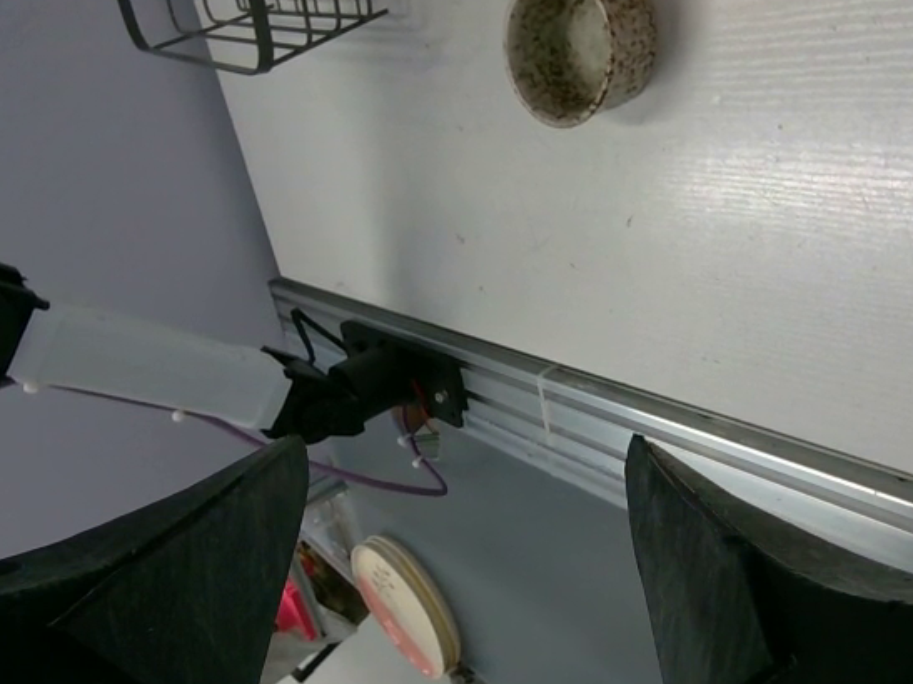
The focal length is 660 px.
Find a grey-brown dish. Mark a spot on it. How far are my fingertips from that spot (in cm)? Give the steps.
Where the fingertips would meet: at (462, 453), depth ~ 14.9 cm
Grey-brown dish: at (583, 44), depth ~ 34.0 cm
Forward = object depth - fingertip depth = 34.0 - 14.9 = 19.1 cm
Right of the fingertips ~ 5.6 cm
Down from the fingertips ~ -18.9 cm
Total distance = sqrt(forward**2 + right**2 + down**2) = sqrt(19.1**2 + 5.6**2 + (-18.9)**2) = 27.4 cm
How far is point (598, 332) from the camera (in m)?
0.430
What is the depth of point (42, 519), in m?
0.749
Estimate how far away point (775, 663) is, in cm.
7.0
